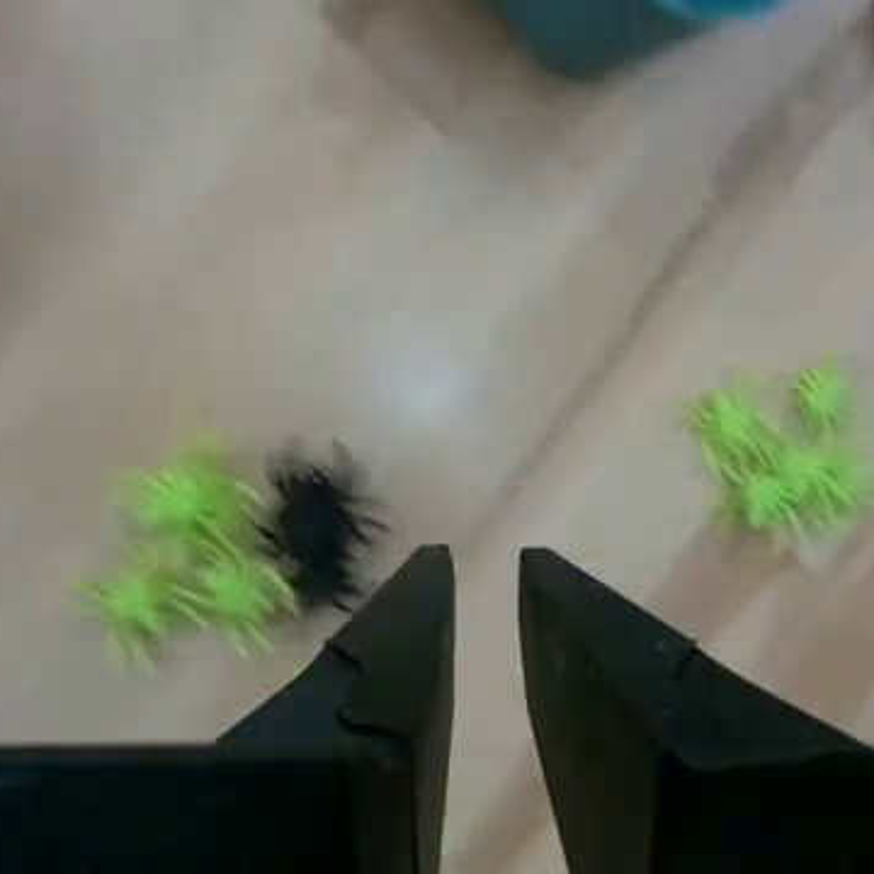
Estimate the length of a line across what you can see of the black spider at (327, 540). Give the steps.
Physical size: about 4.2 cm
Opposite edges: (284, 450), (353, 595)
Apparent size = sqrt((353 - 284)^2 + (595 - 450)^2) = 161 px
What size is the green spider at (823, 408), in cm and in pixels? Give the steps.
Physical size: about 2.1 cm
Opposite edges: (823, 365), (823, 433)
Apparent size = 433 - 365 = 68 px
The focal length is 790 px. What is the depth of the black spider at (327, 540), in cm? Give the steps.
Distance from the camera = focal length * physical size / apparent size = 790 * 4.2 / 161 = 20.6 cm
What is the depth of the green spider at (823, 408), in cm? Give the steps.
Distance from the camera = focal length * physical size / apparent size = 790 * 2.1 / 68 = 24.4 cm
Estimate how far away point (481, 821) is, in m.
0.223
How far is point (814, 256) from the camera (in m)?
0.238
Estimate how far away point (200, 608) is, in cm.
19.9
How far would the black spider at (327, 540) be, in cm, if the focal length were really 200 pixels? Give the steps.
Distance from the camera = focal length * physical size / apparent size = 200 * 4.2 / 161 = 5.2 cm
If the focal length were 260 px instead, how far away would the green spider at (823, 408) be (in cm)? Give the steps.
Distance from the camera = focal length * physical size / apparent size = 260 * 2.1 / 68 = 8.0 cm
